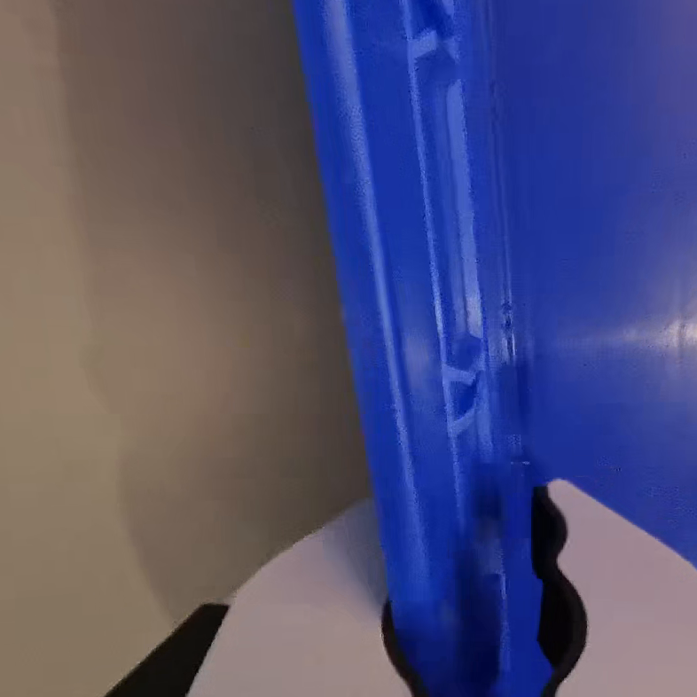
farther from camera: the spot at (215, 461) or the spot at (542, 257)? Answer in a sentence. Of the pair the spot at (215, 461) and the spot at (542, 257), the one farther out is the spot at (215, 461).
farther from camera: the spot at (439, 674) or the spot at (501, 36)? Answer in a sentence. Of the pair the spot at (439, 674) and the spot at (501, 36), the one farther out is the spot at (501, 36).
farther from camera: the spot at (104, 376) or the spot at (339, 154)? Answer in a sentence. Of the pair the spot at (104, 376) and the spot at (339, 154), the one farther out is the spot at (104, 376).
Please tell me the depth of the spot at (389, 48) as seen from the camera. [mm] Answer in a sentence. In this image, the depth of the spot at (389, 48) is roughly 92mm.
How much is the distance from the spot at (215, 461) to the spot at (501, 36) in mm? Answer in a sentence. From the spot at (215, 461) to the spot at (501, 36) it is 121mm.
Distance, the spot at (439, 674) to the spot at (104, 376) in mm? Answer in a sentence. The 3D distance between the spot at (439, 674) and the spot at (104, 376) comes to 136mm.
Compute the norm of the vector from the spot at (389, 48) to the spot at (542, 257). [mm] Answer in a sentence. The distance separating the spot at (389, 48) and the spot at (542, 257) is roughly 90mm.
